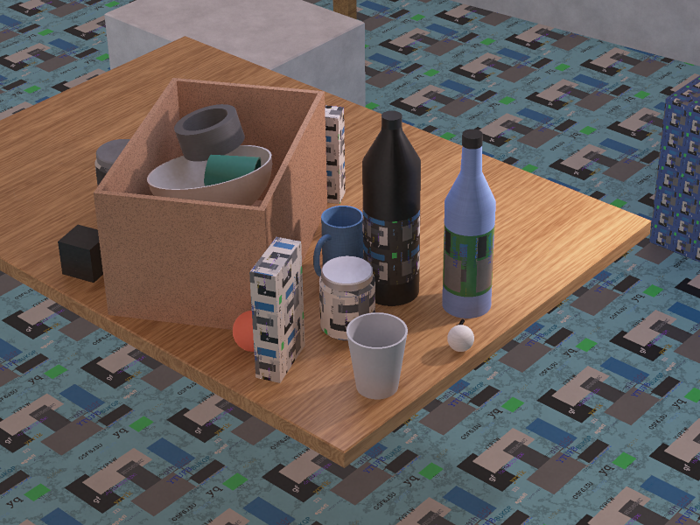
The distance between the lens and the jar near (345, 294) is 2.26 m.
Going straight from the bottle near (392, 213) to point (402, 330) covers 0.20 m.
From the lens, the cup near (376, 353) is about 2.13 m away.
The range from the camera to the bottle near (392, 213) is 2.29 m.
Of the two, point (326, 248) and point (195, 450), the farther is point (195, 450).
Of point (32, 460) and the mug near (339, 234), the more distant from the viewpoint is point (32, 460).
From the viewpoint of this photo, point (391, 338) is 2.20 m away.
